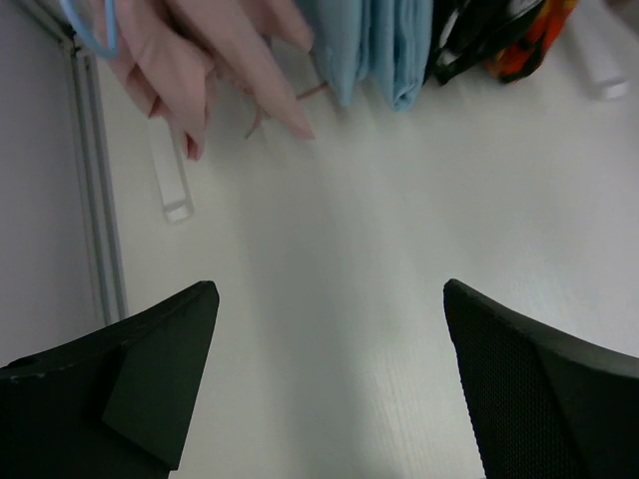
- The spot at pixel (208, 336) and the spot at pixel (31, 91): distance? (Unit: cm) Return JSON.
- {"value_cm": 53.2}
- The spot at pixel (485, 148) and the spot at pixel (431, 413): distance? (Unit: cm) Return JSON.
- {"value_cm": 31.2}
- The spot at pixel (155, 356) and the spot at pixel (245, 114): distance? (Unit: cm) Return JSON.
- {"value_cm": 45.6}
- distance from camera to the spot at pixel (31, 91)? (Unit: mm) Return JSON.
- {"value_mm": 492}
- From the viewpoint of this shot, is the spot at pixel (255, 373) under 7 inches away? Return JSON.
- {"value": false}
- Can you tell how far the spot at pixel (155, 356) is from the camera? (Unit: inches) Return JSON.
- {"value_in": 3.9}
